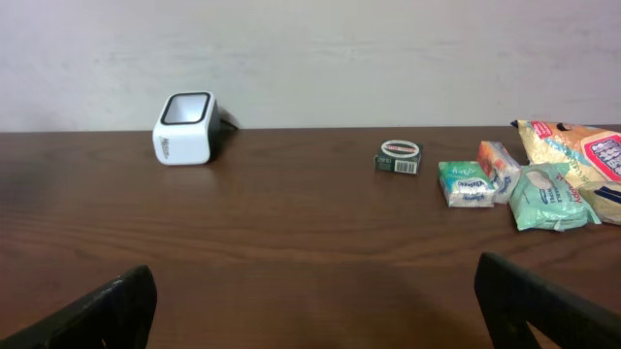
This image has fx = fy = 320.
Let me know the depth of the dark green box. [centimeters] The depth is 45.2 centimetres.
Quick one: depth of the teal packet located at [548, 205]? [centimeters] Estimated at 34.0 centimetres.
Teleop here, how wide is the dark green box so I can set the jaws? [centimeters] Just about 6.0 centimetres.
Give me the depth of the larger snack bag located at [583, 145]. [centimeters] 42.1 centimetres.
